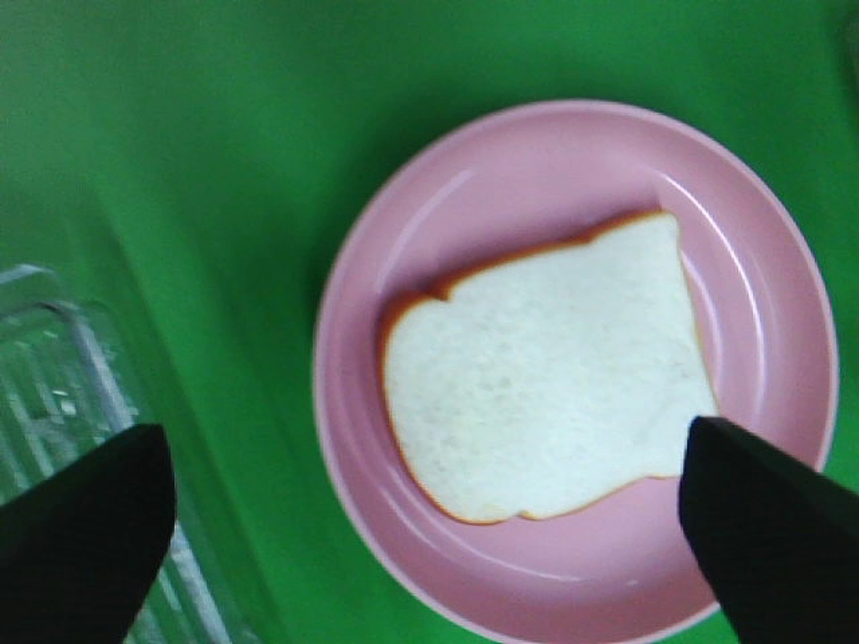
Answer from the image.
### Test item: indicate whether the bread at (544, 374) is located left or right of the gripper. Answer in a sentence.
Horizontally, the bread at (544, 374) is offset from the gripper to the right.

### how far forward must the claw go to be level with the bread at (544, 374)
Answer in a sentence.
Only counting the approach direction, the bread at (544, 374) is forward of the fingertip plane by 124 mm.

